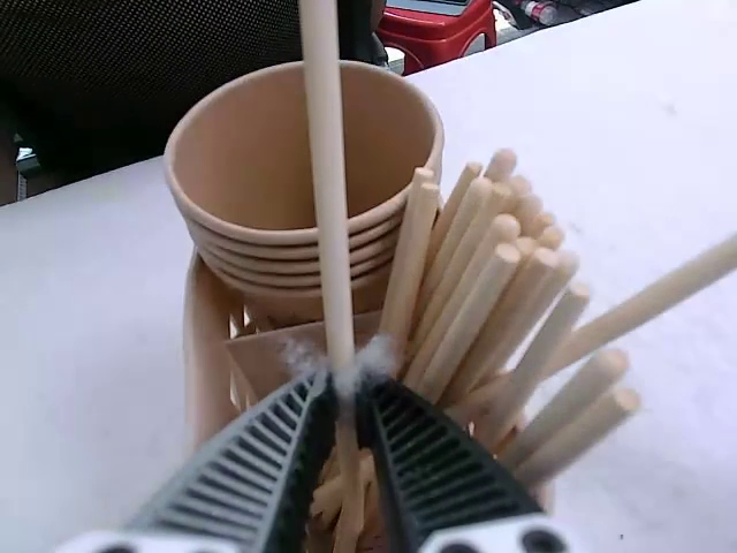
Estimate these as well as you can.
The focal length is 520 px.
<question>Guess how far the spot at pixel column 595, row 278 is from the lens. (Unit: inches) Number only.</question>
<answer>11.3</answer>
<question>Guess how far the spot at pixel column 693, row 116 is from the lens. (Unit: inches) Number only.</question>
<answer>13.6</answer>
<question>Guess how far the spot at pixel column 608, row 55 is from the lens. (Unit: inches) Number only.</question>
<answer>15.1</answer>
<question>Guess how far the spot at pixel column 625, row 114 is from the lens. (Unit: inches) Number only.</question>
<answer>13.8</answer>
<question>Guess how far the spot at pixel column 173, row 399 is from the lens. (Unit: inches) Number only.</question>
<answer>11.3</answer>
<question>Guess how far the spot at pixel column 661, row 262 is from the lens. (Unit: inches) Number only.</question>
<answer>11.4</answer>
